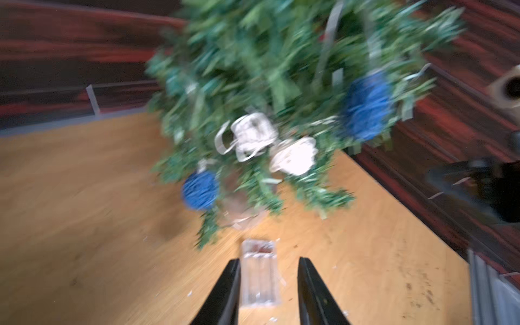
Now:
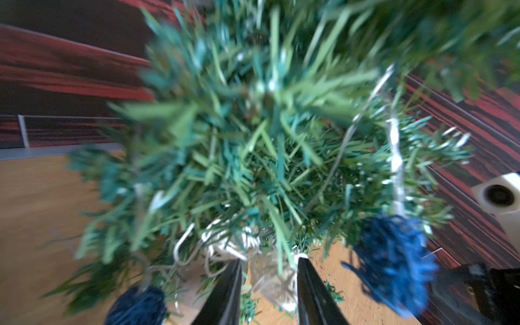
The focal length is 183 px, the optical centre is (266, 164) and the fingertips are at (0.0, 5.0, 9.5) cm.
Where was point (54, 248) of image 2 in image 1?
[137, 179]
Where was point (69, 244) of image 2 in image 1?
[146, 177]
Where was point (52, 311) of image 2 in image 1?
[145, 215]
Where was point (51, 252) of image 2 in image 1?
[136, 182]
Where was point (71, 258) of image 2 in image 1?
[149, 185]
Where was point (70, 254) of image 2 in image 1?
[148, 184]
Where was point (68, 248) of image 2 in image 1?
[146, 180]
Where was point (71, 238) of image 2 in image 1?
[146, 172]
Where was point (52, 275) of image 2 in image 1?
[140, 195]
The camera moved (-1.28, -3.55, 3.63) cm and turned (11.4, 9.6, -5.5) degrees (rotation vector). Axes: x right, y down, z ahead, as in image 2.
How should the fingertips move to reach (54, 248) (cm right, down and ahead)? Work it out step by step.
Match in image 1: (137, 179)
Lens distortion: small, but non-square pixels can throw off triangulation
Depth ~ 20.4 cm
Right of the camera ~ -23.8 cm
Down from the camera ~ 8.8 cm
Offset = (right, down, depth) - fingertips = (-23.8, 8.8, 20.4) - (0.0, 5.0, 9.5) = (-23.8, 3.8, 10.9) cm
Between the fingers? no
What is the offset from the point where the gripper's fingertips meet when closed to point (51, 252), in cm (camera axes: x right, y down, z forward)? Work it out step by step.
Match in image 1: (136, 182)
Lens distortion: small, but non-square pixels can throw off triangulation
Depth ~ 20.1 cm
Right of the camera ~ -23.7 cm
Down from the camera ~ 9.1 cm
Offset = (right, down, depth) - fingertips = (-23.7, 9.1, 20.1) - (0.0, 5.0, 9.5) = (-23.7, 4.1, 10.6) cm
Between the fingers? no
